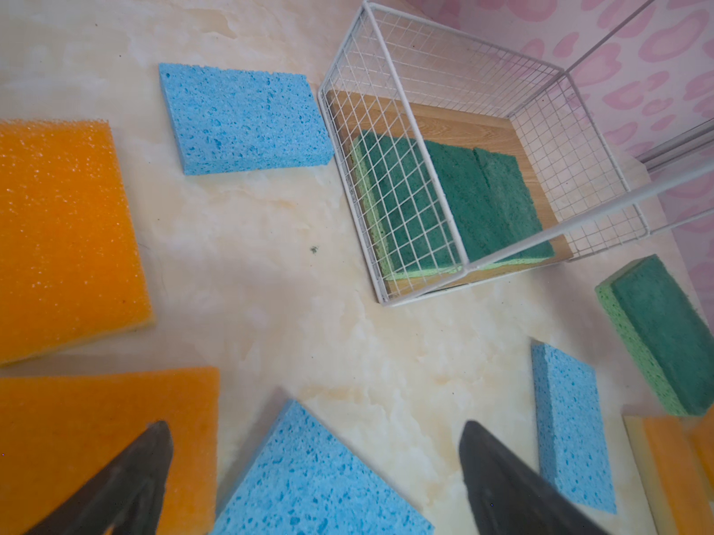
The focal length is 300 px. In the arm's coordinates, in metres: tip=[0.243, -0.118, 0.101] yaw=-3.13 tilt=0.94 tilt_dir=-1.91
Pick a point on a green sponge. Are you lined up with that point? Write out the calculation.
Green sponge: pixel (643, 322)
Spot straight below the gripper: (240, 422)
Offset right in the image ≈ 0.322 m
Offset up in the image ≈ 0.066 m
Image right, in the arm's axes = (cos(yaw), sin(yaw)) = (cos(-3.13), sin(-3.13)) = (-1.000, -0.012)
Image up, in the arm's axes = (-sin(yaw), cos(yaw)) = (0.012, -1.000)
Move = offset right × image right + offset up × image up = 0.322 × (-1.000, -0.012) + 0.066 × (0.012, -1.000) = (-0.321, -0.070) m
Target = tip + move = (0.243, -0.118) + (-0.321, -0.070) = (-0.078, -0.188) m
Distance to move = √((-0.321)² + (-0.070)²) = 0.329 m
Lined up (within 0.02 m)? 0.329 ≥ 0.02, so no
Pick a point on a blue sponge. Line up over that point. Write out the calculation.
Blue sponge: pixel (247, 123)
Spot straight below the gripper: (240, 422)
Offset right in the image ≈ -0.015 m (measured in the arm's xy plane; from this camera angle, the point appears right of the landing spot)
Offset up in the image ≈ 0.189 m
Image right, in the arm's axes = (cos(yaw), sin(yaw)) = (cos(-3.13), sin(-3.13)) = (-1.000, -0.012)
Image up, in the arm's axes = (-sin(yaw), cos(yaw)) = (0.012, -1.000)
Move = offset right × image right + offset up × image up = -0.015 × (-1.000, -0.012) + 0.189 × (0.012, -1.000) = (0.017, -0.189) m
Target = tip + move = (0.243, -0.118) + (0.017, -0.189) = (0.260, -0.307) m
Distance to move = √(0.017² + (-0.189)²) = 0.190 m
Lined up to begin with (within 0.02 m)? 0.190 ≥ 0.02, so no
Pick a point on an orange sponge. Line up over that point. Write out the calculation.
Orange sponge: pixel (54, 288)
Spot straight below the gripper: (240, 422)
Offset right in the image ≈ -0.097 m
Offset up in the image ≈ 0.058 m
Image right, in the arm's axes = (cos(yaw), sin(yaw)) = (cos(-3.13), sin(-3.13)) = (-1.000, -0.012)
Image up, in the arm's axes = (-sin(yaw), cos(yaw)) = (0.012, -1.000)
Move = offset right × image right + offset up × image up = -0.097 × (-1.000, -0.012) + 0.058 × (0.012, -1.000) = (0.098, -0.057) m
Target = tip + move = (0.243, -0.118) + (0.098, -0.057) = (0.341, -0.175) m
Distance to move = √(0.098² + (-0.057)²) = 0.113 m
Lined up to begin with (within 0.02 m)? 0.113 ≥ 0.02, so no
